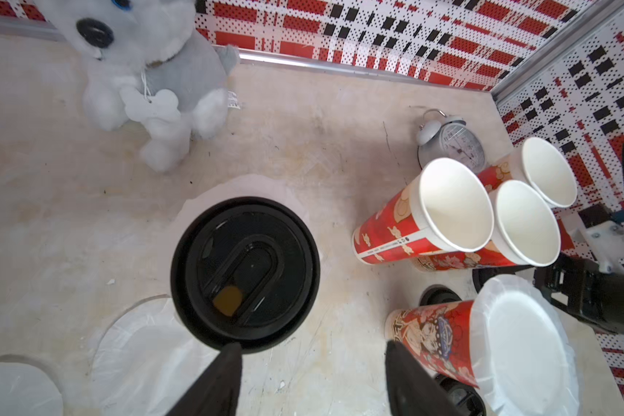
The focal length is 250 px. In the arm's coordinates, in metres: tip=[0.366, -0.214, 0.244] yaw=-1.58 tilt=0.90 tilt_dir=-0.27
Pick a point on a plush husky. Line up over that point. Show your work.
Plush husky: at (148, 76)
Going straight down, the gripper lands at: (283, 344)
Gap right in the image ~ -0.130 m
Gap up in the image ~ 0.220 m
Image right, in the arm's axes = (cos(yaw), sin(yaw)) = (cos(-1.58), sin(-1.58)) = (-0.009, -1.000)
Image up, in the arm's axes = (-sin(yaw), cos(yaw)) = (1.000, -0.009)
Move = gap right * image right + gap up * image up = -0.130 * (-0.009, -1.000) + 0.220 * (1.000, -0.009) = (0.221, 0.128) m
Goal = tip + move = (0.366, -0.214) + (0.221, 0.128) = (0.587, -0.086) m
Length of the move = sqrt(0.221**2 + 0.128**2) = 0.255 m
Lined up before the move (within 0.02 m)? 0.255 >= 0.02, so no
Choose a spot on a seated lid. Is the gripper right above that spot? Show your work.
Seated lid: at (245, 272)
Going straight down, the gripper lands at: (283, 344)
Gap right in the image ~ -0.025 m
Gap up in the image ~ 0.036 m
Image right, in the arm's axes = (cos(yaw), sin(yaw)) = (cos(-1.58), sin(-1.58)) = (-0.009, -1.000)
Image up, in the arm's axes = (-sin(yaw), cos(yaw)) = (1.000, -0.009)
Move = gap right * image right + gap up * image up = -0.025 * (-0.009, -1.000) + 0.036 * (1.000, -0.009) = (0.036, 0.025) m
Goal = tip + move = (0.366, -0.214) + (0.036, 0.025) = (0.402, -0.189) m
Length of the move = sqrt(0.036**2 + 0.025**2) = 0.044 m
Lined up (within 0.02 m)? 0.044 >= 0.02, so no
